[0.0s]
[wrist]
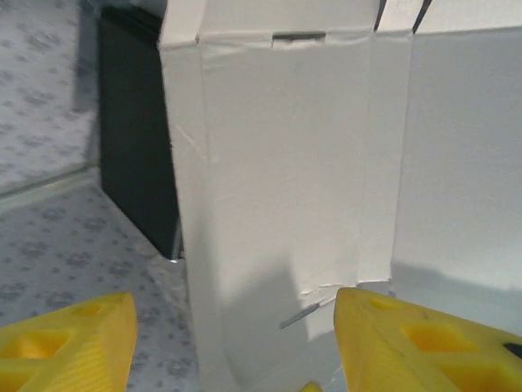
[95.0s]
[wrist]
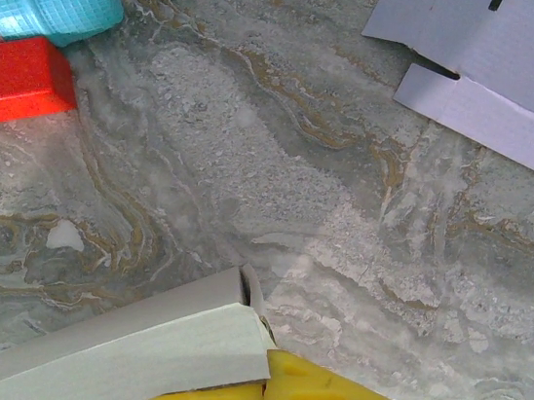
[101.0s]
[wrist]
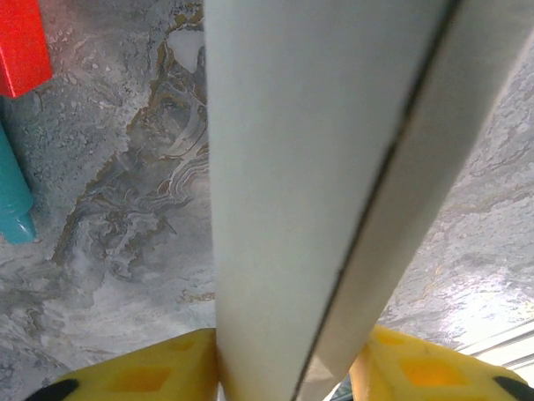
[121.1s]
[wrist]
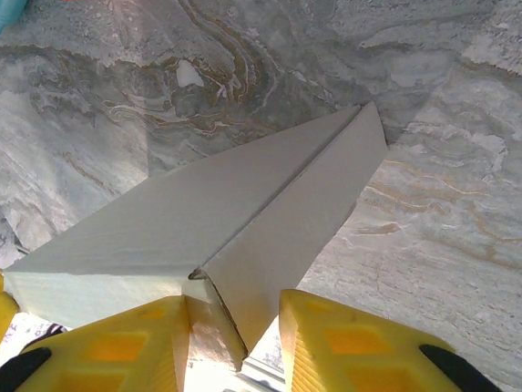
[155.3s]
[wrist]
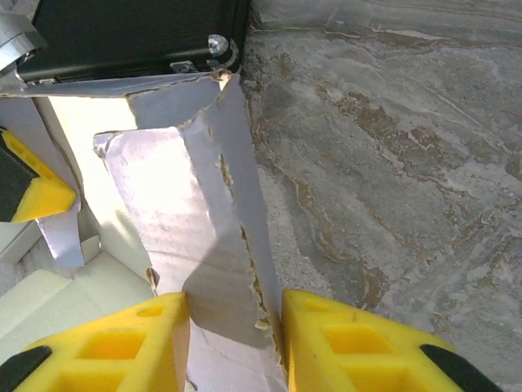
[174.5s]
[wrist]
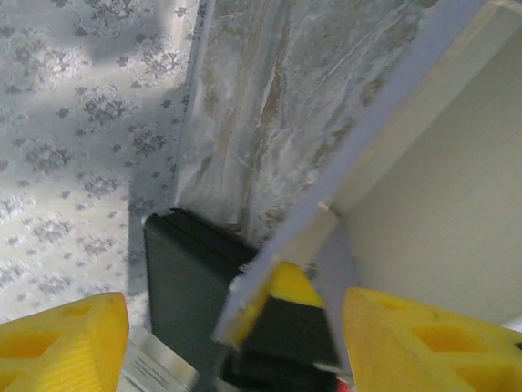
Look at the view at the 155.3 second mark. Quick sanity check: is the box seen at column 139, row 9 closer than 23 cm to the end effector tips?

no

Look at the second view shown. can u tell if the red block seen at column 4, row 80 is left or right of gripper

left

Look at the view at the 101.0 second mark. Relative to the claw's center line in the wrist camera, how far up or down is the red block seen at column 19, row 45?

up by 7.4 cm

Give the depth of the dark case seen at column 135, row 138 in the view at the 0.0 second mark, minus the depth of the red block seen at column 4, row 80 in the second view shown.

27.0 cm

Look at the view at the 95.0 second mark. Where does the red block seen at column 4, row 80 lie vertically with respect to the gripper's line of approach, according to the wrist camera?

up by 6.0 cm

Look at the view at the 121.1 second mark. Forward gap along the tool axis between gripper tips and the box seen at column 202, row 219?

3.2 cm

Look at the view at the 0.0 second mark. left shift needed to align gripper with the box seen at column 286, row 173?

no

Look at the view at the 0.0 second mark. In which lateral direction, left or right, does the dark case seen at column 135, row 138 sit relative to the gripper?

left

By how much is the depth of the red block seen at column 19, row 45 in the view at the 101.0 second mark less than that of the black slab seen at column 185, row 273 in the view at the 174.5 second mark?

25.0 cm

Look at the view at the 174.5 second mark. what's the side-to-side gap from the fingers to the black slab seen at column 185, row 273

left by 5.3 cm

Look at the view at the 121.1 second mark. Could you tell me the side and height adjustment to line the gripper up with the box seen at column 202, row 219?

left by 1.1 cm, up by 0.7 cm

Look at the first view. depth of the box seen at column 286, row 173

22.3 cm

